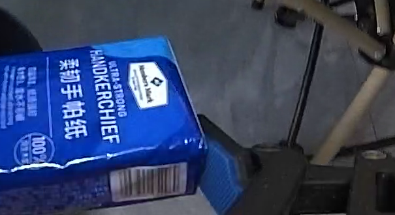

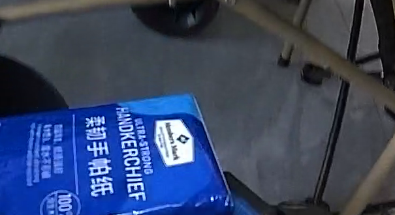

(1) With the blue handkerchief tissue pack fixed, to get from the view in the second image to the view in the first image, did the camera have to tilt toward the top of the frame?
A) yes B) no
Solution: B
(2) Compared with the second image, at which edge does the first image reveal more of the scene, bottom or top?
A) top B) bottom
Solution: B
